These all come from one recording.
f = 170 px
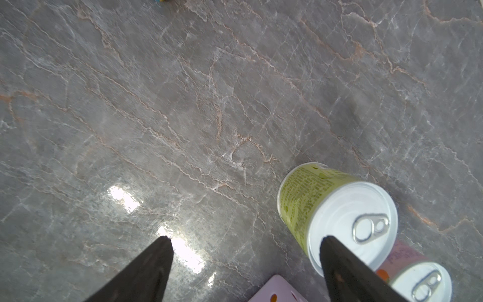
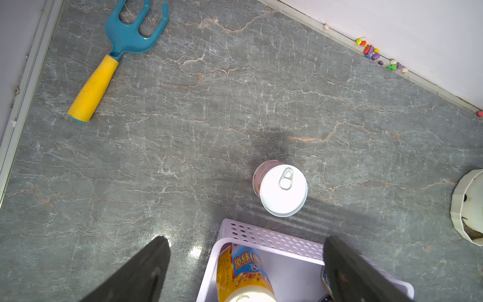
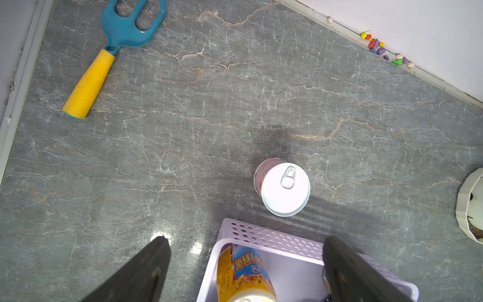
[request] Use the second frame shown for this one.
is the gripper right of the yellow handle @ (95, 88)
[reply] Yes
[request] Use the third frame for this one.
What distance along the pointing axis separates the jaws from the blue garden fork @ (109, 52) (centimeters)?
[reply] It's 22.5 cm.
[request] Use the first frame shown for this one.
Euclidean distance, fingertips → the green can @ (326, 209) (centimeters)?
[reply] My estimate: 6.9 cm.
